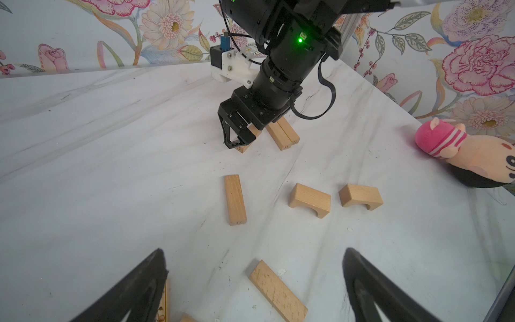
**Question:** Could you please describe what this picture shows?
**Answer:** A black robot arm with a small green light reaches over a white marble-patterned surface scattered with wooden blocks, with a pink and tan soft-looking object on the right and a floral pattern behind.

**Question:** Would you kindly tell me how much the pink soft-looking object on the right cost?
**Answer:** I'm sorry, but I can't tell its price from a photo.

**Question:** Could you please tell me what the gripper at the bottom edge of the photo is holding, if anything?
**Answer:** Nothing that I can see.

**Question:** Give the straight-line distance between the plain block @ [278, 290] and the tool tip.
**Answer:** 170 millimeters.

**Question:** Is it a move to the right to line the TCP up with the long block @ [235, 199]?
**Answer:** No.

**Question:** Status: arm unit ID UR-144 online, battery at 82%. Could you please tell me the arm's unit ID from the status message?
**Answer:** The arm's unit ID is UR-144.

